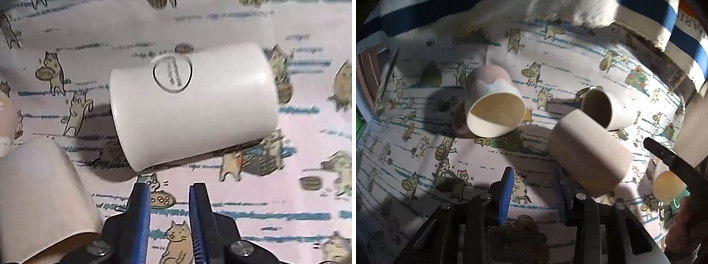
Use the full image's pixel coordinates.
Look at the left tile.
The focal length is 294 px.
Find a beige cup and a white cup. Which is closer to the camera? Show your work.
Beige cup: pixel (39, 200), depth ≈ 15.2 cm
White cup: pixel (193, 104), depth ≈ 18.9 cm
Comparison: 15.2 < 18.9
Answer: beige cup
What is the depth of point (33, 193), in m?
0.16
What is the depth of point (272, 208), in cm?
18.5
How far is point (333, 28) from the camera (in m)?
0.21
